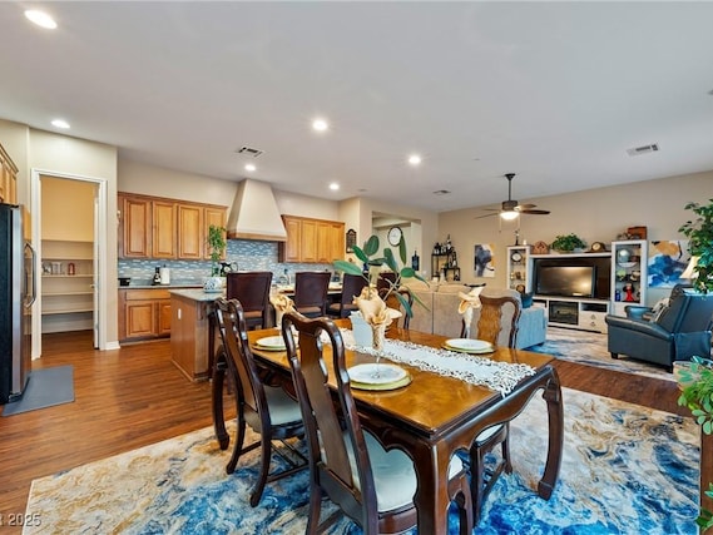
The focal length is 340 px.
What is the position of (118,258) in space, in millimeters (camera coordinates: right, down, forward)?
(-3601, -134, 5265)

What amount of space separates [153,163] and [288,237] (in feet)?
8.41

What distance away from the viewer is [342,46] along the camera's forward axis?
243cm

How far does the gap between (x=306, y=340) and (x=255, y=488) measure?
121cm

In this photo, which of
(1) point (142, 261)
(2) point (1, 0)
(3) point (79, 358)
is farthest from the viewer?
(1) point (142, 261)

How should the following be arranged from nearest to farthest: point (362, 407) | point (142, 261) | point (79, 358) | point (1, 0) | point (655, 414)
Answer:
1. point (362, 407)
2. point (1, 0)
3. point (655, 414)
4. point (79, 358)
5. point (142, 261)

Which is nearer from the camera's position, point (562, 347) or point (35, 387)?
point (35, 387)

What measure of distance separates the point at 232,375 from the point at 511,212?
197 inches

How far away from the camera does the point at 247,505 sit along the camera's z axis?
1698 millimetres

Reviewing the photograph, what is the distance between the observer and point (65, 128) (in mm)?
4059

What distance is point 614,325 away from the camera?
170 inches

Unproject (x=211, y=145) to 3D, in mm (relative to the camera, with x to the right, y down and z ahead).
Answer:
(-1902, -1604, 4510)

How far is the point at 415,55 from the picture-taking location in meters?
2.49

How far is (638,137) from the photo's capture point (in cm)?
380

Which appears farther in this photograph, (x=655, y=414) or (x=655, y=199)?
(x=655, y=199)

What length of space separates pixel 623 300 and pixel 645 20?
5345 mm

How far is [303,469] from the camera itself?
6.28ft

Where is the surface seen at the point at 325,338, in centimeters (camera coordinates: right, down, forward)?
(-19, 44, 208)

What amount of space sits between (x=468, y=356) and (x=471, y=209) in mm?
7303

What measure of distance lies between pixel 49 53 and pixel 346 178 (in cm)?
395

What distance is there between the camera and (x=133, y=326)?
505cm

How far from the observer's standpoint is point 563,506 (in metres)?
1.64
